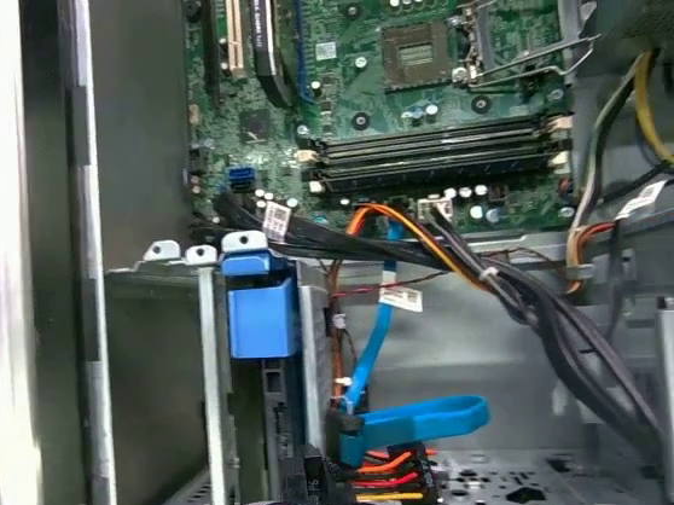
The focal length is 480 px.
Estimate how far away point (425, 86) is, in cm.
30.6
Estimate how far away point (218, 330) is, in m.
0.19
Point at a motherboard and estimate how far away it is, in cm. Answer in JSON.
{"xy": [331, 105], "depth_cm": 32.0}
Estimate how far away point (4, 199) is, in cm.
39.6
